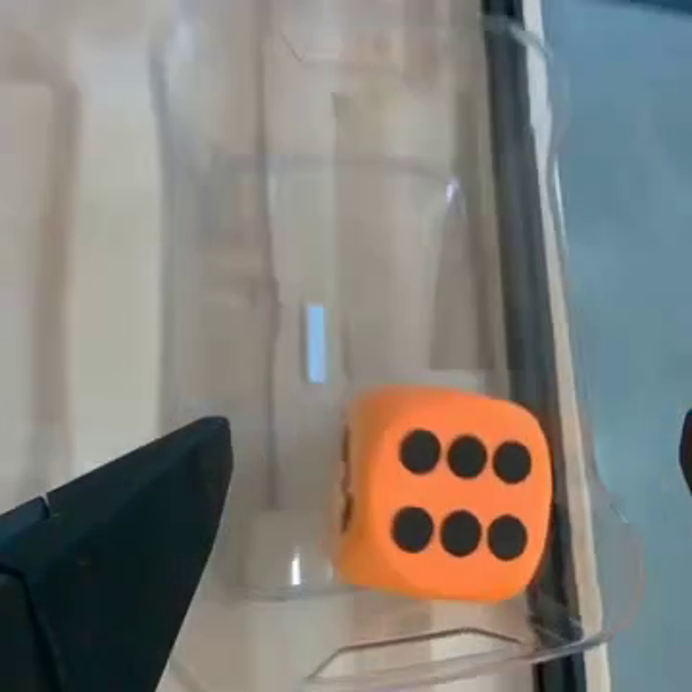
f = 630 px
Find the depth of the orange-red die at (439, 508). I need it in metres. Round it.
0.24 metres
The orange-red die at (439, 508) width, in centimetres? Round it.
8 centimetres
